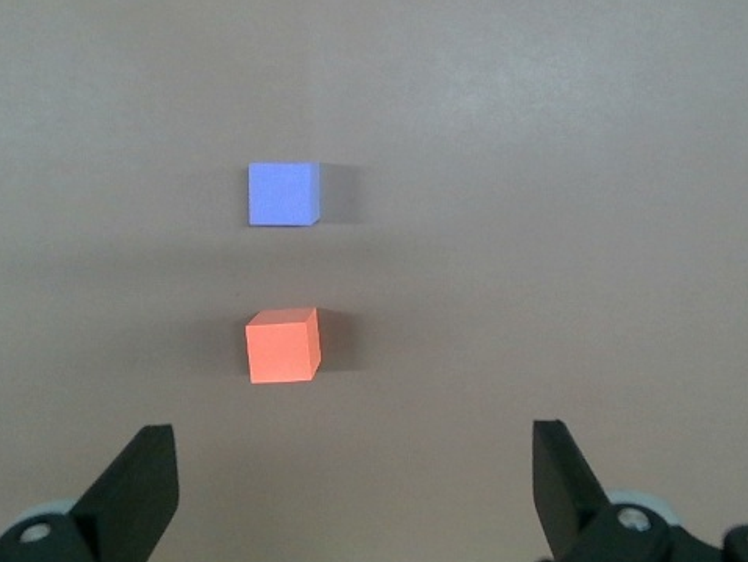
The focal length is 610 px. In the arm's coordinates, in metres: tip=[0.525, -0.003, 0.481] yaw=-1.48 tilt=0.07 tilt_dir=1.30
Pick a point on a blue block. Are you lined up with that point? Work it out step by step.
Blue block: pixel (285, 190)
Going straight down, the gripper lands at: (409, 226)
Gap right in the picture ≈ -0.119 m
Gap up in the picture ≈ 0.043 m
Picture right, in the arm's axes = (cos(yaw), sin(yaw)) = (cos(-1.48), sin(-1.48)) = (0.091, -0.996)
Picture up, in the arm's axes = (-sin(yaw), cos(yaw)) = (0.996, 0.091)
Move = gap right * picture right + gap up * picture up = -0.119 * (0.091, -0.996) + 0.043 * (0.996, 0.091) = (0.032, 0.122) m
Goal = tip + move = (0.525, -0.003) + (0.032, 0.122) = (0.557, 0.119) m
Length of the move = sqrt(0.032^2 + 0.122^2) = 0.126 m
Lined up (within 0.02 m)? 0.126 >= 0.02, so no
